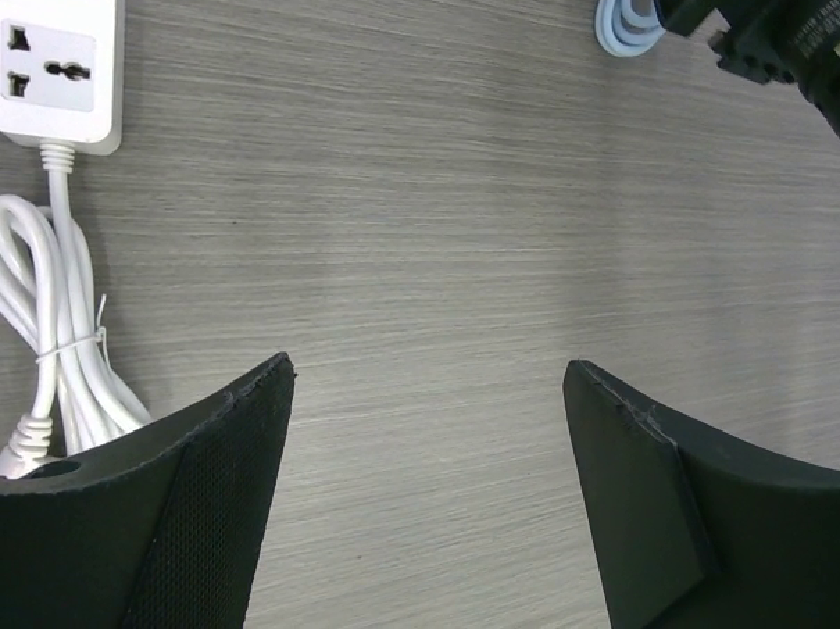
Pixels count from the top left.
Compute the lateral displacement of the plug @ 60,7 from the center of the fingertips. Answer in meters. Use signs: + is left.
0.166

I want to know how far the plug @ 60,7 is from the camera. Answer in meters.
0.239

